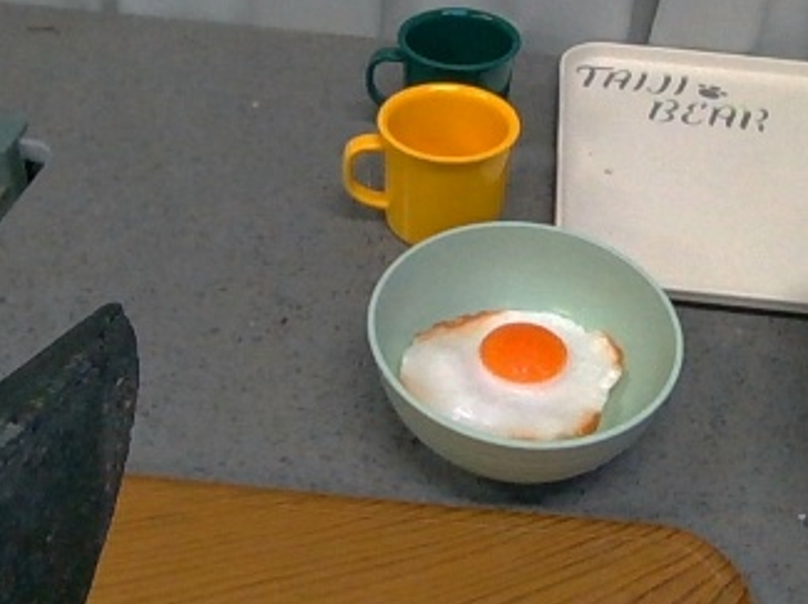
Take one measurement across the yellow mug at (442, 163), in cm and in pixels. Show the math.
Actual span ≈ 8.8 cm
Edges: (348, 143), (506, 178)
Span in pixels = sqrt((506 - 348)^2 + (178 - 143)^2) = 162 px
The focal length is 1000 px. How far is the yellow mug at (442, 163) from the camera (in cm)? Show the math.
Distance = focal length * actual span / span in pixels = 1000 * 8.8 / 162 = 54.3 cm
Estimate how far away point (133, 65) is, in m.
0.718
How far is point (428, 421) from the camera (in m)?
0.383
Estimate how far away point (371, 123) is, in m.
0.667
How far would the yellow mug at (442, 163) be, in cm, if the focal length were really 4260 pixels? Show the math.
Distance = focal length * actual span / span in pixels = 4260 * 8.8 / 162 = 231.4 cm
